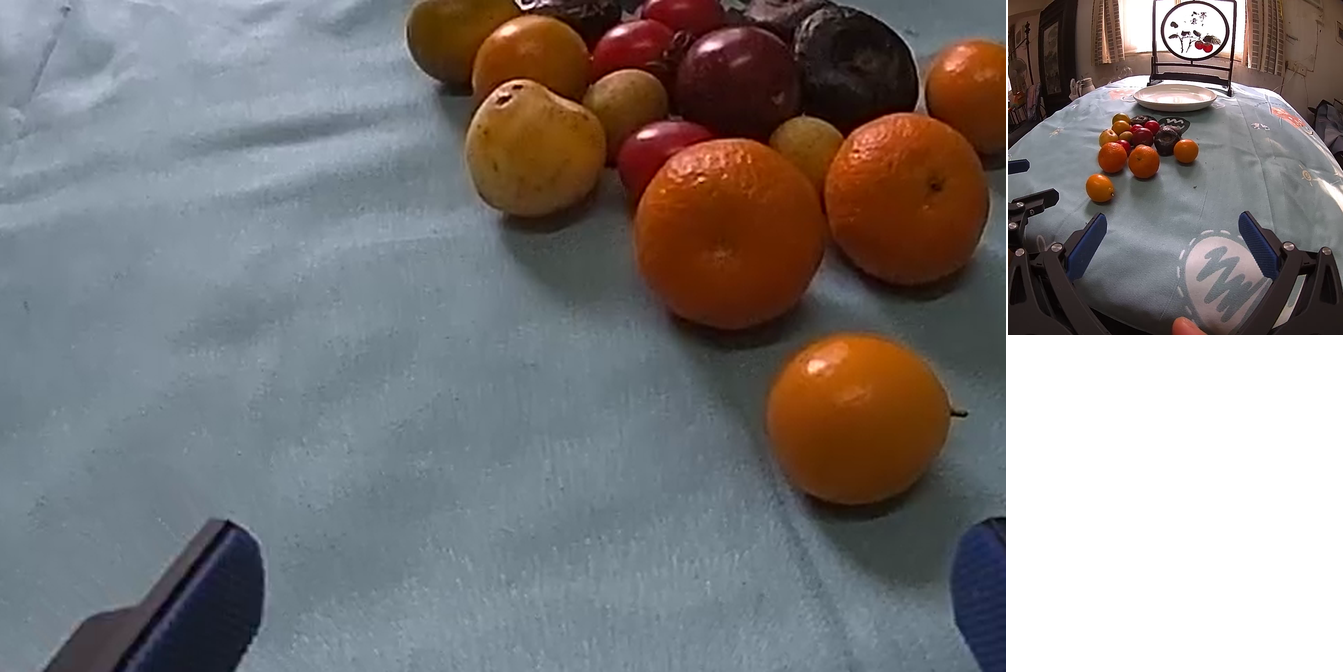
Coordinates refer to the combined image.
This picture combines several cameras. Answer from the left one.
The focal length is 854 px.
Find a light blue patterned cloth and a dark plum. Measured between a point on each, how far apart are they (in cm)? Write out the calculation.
Light blue patterned cloth: at (189, 236), depth: about 24.3 cm
Dark plum: at (736, 78), depth: about 24.4 cm
Difference in the image plane: about 17.4 cm
Depth difference = 24.4 - 24.3 = 0.1 cm
Distance = sqrt(difference in the image plane^2 + depth difference^2) = sqrt(17.4^2 + 0.1^2) = 17.4 cm
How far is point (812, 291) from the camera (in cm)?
22.0
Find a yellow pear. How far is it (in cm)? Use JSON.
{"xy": [532, 149], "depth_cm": 22.4}
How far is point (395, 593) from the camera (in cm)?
16.2
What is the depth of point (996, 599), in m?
0.097
